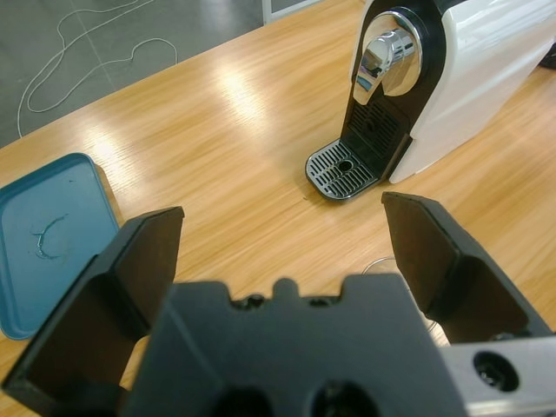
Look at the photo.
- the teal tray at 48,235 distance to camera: 35.4 cm
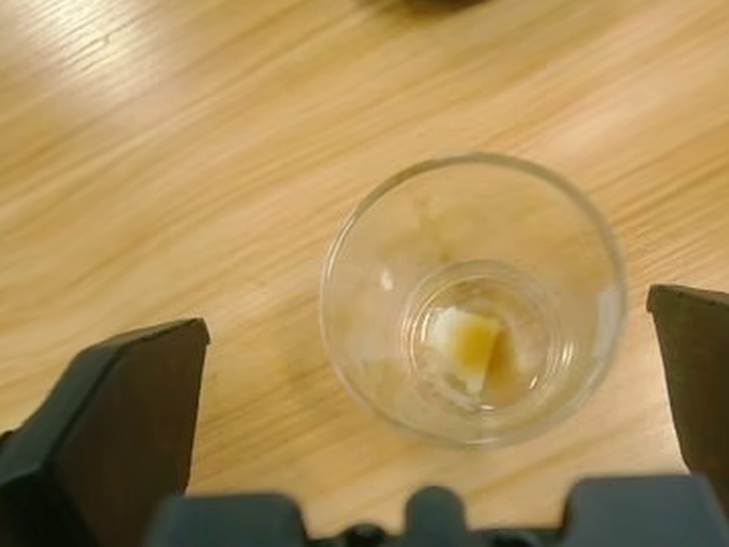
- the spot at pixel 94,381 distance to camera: 9.0 cm
